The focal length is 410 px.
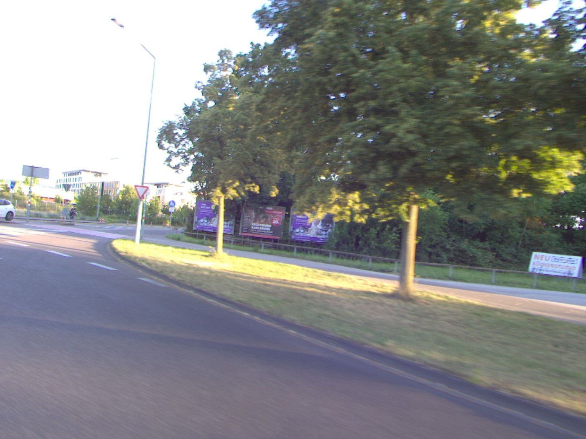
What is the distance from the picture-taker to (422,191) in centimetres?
846

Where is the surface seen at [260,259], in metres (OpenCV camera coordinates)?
(-1.61, 1.91, 20.33)

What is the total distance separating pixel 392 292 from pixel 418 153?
22.3 ft

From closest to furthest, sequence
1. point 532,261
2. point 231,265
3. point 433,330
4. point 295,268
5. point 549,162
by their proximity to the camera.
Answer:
point 433,330 < point 549,162 < point 231,265 < point 295,268 < point 532,261

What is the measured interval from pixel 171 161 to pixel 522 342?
1514cm

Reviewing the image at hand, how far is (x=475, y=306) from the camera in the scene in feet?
42.0

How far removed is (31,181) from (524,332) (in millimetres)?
33204

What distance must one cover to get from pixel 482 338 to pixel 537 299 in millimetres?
10047

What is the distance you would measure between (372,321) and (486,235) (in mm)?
32169

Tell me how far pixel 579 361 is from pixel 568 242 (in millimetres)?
37258

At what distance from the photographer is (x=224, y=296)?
8.40 meters

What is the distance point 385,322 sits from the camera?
823 centimetres

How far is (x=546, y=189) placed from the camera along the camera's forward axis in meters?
10.2

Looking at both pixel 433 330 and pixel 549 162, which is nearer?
pixel 433 330

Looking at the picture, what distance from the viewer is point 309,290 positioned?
1159 centimetres

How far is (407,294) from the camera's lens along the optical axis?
1233 centimetres

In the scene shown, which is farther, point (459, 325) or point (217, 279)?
point (217, 279)

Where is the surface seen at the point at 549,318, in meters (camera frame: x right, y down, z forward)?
(7.12, 2.66, 11.63)

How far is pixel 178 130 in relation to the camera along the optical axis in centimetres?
1735

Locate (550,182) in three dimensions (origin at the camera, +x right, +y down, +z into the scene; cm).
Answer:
(596, -81, 977)

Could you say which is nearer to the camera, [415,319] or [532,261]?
[415,319]

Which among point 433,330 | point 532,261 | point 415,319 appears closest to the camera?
point 433,330

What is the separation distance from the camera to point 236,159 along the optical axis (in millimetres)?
16021
